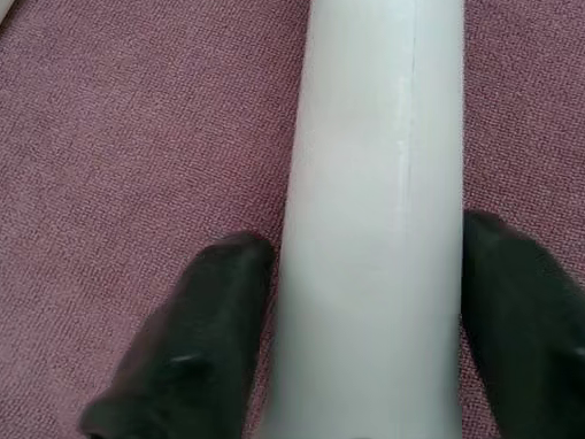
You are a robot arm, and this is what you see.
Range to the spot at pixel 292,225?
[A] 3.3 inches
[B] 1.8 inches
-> [A] 3.3 inches
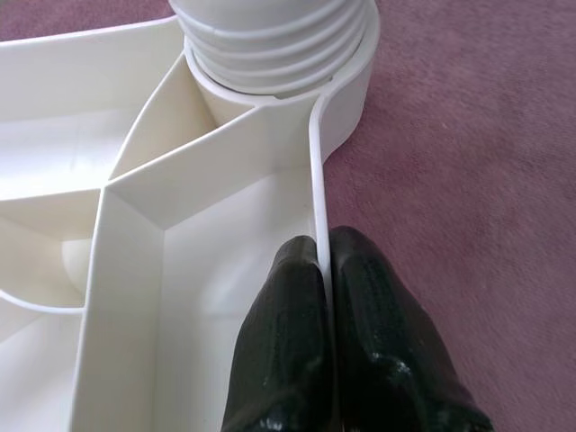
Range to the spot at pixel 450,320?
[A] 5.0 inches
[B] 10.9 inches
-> [A] 5.0 inches
